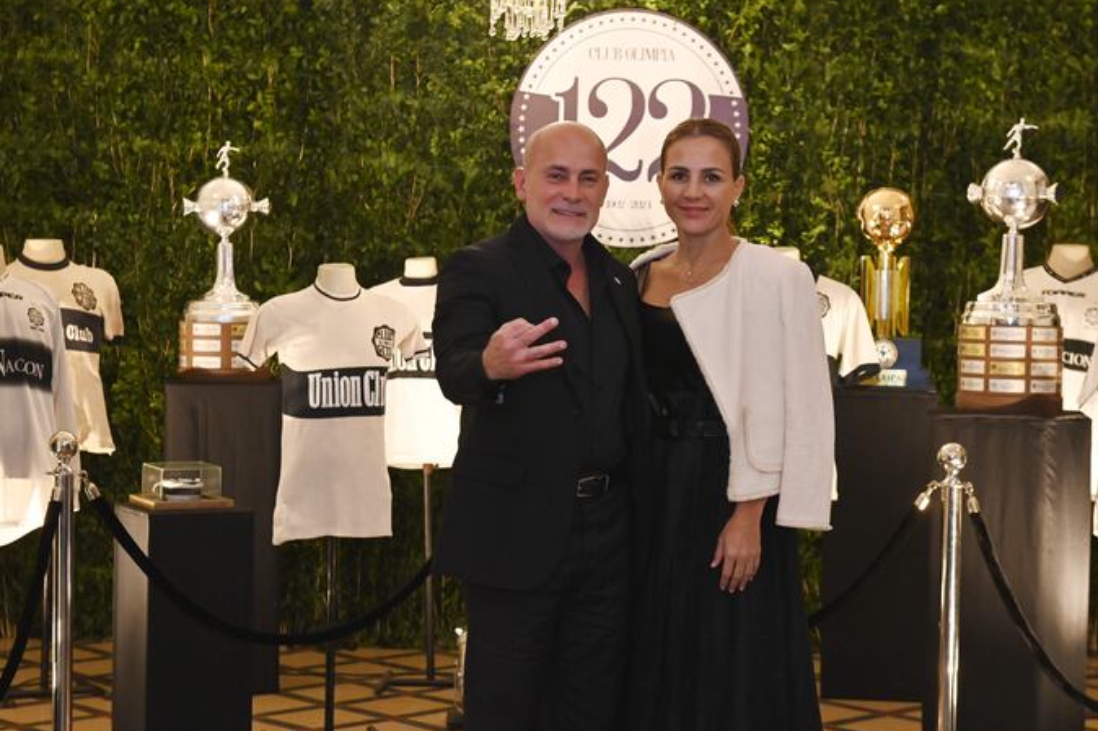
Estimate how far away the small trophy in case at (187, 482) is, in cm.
417.2
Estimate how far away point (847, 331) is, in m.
5.95
